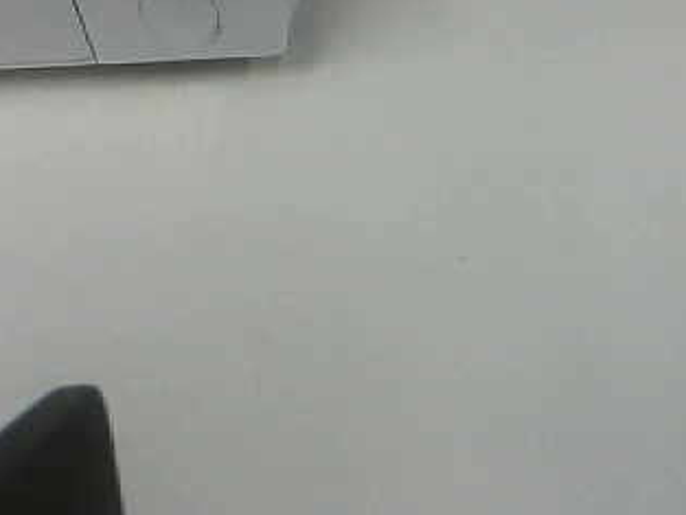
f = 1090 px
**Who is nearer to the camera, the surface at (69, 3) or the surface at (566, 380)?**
surface at (566, 380)

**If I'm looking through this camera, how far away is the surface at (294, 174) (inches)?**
19

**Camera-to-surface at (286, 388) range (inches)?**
16

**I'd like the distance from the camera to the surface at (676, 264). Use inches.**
17

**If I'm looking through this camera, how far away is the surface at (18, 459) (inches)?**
4

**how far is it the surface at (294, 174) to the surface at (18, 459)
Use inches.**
15

